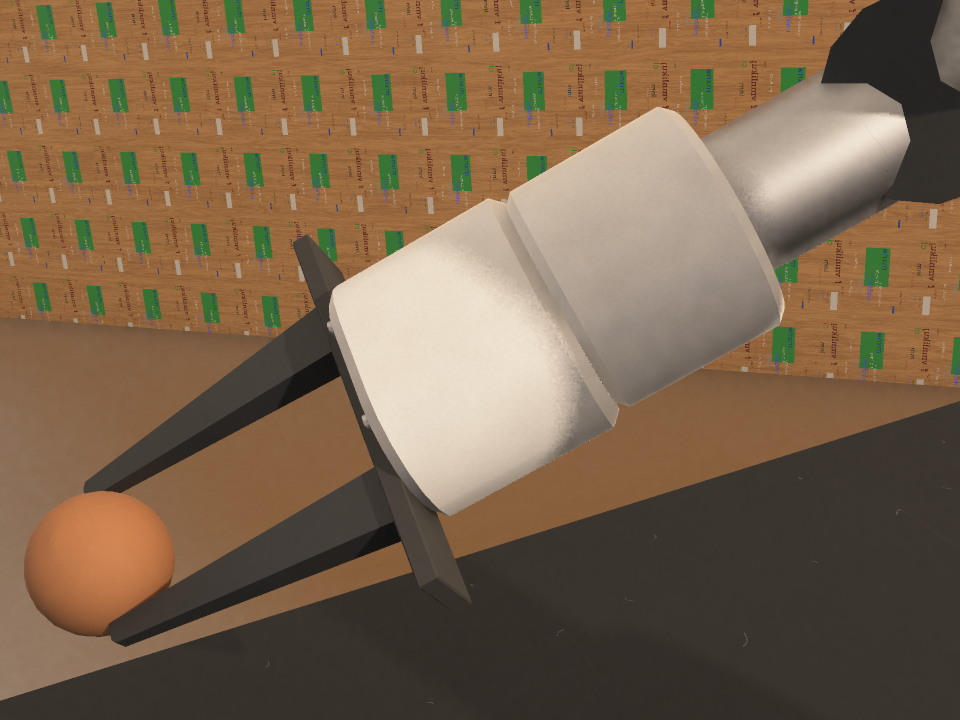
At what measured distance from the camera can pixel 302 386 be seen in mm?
349

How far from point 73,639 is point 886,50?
184.0 cm

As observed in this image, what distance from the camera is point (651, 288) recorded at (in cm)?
29.1

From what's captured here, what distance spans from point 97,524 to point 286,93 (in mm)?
2809

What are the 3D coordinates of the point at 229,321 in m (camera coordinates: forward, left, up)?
(3.324, 0.722, 0.111)

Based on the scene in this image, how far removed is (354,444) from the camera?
2.55 metres

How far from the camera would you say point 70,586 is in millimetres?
323

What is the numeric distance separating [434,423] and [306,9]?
2794mm

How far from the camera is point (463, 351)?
0.981 ft

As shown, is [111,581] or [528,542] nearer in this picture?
[111,581]

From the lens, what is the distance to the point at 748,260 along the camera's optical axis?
290mm

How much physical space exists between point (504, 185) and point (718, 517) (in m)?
2.41

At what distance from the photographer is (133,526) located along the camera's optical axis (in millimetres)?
333

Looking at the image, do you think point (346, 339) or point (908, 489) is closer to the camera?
point (346, 339)

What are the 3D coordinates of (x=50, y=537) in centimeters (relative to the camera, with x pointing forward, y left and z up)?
(32.8, 12.2, -5.0)

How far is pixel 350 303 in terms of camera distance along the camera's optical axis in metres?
0.32

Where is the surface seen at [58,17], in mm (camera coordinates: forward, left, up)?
(3175, 1160, 943)

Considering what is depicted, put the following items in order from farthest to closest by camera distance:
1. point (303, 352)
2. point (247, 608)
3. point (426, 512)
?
point (247, 608) > point (303, 352) > point (426, 512)

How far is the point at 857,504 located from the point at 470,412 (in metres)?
0.30

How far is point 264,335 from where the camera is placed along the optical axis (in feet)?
10.82

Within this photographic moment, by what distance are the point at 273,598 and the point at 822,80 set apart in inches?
70.16

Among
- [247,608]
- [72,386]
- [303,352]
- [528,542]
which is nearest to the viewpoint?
[303,352]
